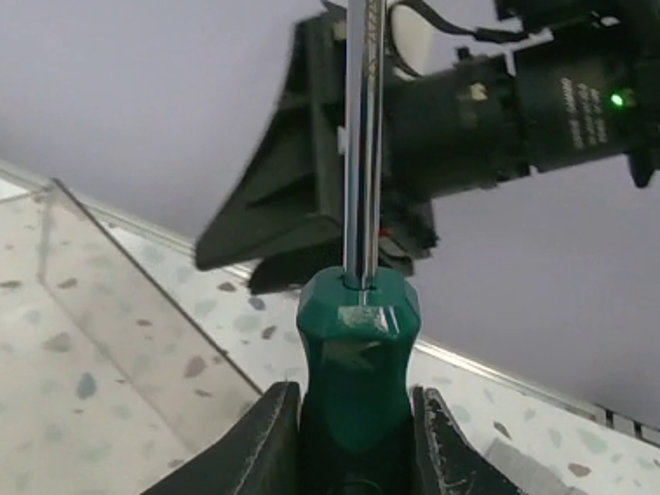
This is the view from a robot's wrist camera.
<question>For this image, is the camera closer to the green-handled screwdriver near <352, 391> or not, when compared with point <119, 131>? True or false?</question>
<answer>true</answer>
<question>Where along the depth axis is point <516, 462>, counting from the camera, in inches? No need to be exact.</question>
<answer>18</answer>
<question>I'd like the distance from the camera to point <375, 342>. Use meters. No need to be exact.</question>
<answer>0.12</answer>
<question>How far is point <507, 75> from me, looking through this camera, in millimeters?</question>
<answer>289</answer>
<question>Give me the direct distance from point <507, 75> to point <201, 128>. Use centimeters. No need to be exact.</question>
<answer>32</answer>
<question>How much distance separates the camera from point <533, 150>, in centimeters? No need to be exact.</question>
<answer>29</answer>
